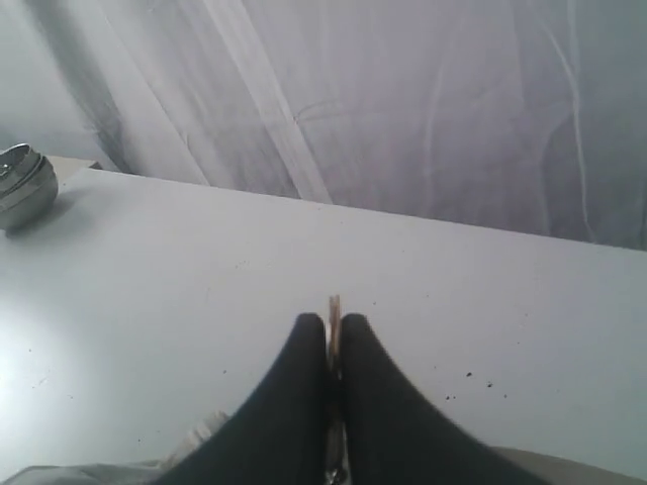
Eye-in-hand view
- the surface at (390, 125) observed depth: 55.1 cm
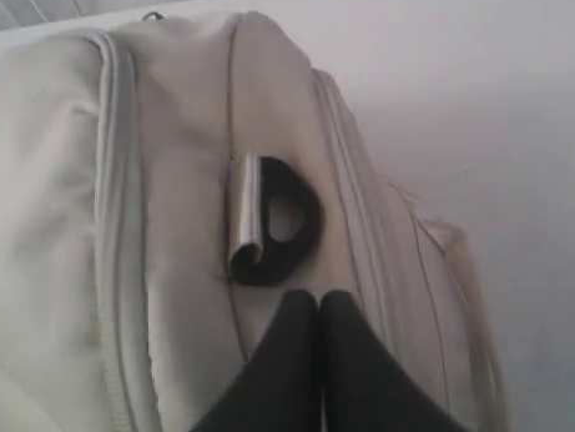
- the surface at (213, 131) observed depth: 22.0 cm
